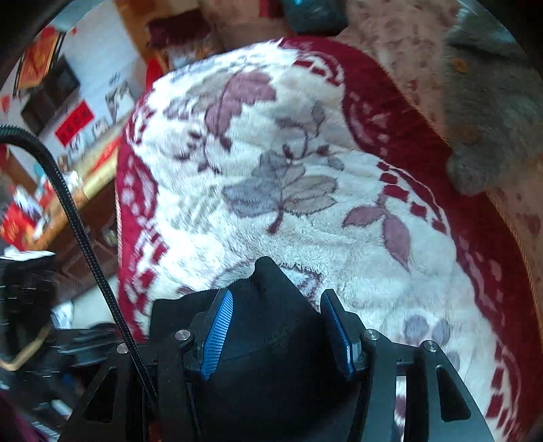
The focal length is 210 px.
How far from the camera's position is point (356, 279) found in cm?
14.9

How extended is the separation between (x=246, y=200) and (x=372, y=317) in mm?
168

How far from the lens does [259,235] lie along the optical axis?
7.37 inches

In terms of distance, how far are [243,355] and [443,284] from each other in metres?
0.164

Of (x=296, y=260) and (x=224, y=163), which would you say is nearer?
(x=296, y=260)

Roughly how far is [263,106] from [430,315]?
30.0cm

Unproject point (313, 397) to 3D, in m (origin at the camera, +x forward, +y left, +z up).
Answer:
(0.083, -0.020, -0.080)

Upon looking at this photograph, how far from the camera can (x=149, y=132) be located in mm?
251

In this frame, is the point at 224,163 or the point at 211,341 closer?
the point at 211,341

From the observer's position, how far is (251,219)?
202 millimetres

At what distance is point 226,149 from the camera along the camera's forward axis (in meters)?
0.260

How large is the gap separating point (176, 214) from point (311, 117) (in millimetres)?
223

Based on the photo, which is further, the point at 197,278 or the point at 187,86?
the point at 187,86

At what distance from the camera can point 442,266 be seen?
14.0 centimetres

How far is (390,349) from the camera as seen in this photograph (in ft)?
0.204

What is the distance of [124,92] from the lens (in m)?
0.971

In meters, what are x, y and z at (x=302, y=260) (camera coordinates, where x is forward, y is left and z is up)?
(0.167, -0.024, -0.017)

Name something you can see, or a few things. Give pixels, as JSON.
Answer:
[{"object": "folded black pants", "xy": [268, 306]}, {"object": "black cable", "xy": [75, 218]}]
